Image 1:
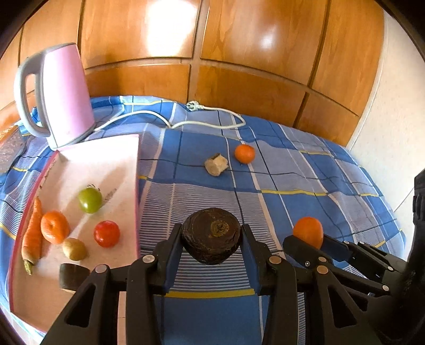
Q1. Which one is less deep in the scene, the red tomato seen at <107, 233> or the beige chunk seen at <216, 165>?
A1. red tomato

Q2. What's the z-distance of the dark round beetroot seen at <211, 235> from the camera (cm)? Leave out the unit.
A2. 10.5

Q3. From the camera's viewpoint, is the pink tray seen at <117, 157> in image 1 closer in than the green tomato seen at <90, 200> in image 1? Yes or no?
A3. no

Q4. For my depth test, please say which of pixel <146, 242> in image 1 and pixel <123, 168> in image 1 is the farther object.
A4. pixel <123, 168> in image 1

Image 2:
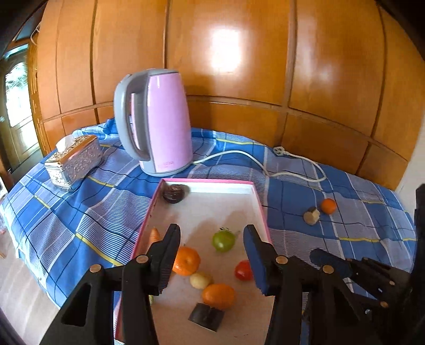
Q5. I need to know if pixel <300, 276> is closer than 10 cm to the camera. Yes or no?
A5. yes

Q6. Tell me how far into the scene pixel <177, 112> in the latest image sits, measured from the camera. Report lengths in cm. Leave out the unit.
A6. 31.8

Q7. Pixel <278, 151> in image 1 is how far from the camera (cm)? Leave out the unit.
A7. 36.7

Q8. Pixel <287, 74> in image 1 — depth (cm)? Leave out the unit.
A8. 39.3

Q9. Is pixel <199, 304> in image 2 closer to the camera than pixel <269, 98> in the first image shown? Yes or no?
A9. yes

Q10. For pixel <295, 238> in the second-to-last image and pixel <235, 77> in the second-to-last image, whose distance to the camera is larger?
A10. pixel <235, 77> in the second-to-last image

